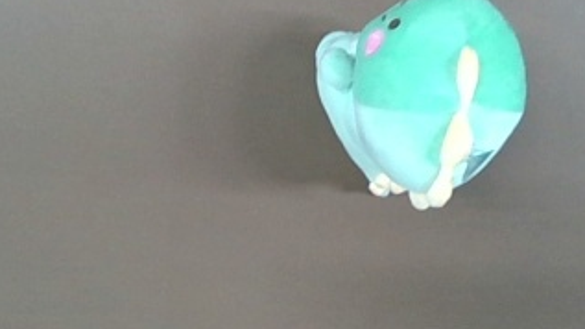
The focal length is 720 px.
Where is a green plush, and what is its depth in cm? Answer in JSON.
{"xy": [421, 89], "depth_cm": 40.5}
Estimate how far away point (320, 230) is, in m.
0.587
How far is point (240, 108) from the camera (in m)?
0.575
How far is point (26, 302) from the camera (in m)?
0.576
